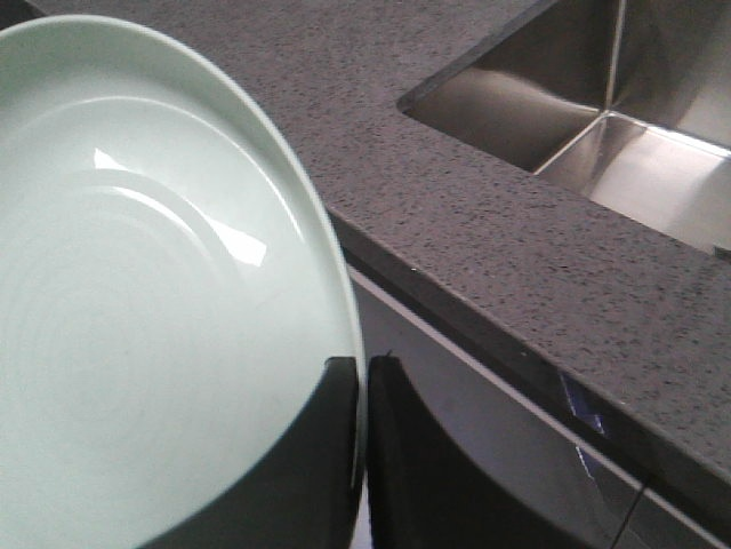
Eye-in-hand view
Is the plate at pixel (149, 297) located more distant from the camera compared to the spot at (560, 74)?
no
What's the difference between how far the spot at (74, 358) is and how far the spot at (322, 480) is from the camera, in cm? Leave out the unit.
9.4
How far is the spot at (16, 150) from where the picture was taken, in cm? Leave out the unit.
17.7
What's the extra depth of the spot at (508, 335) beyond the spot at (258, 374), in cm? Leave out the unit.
15.8
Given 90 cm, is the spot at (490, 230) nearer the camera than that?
yes
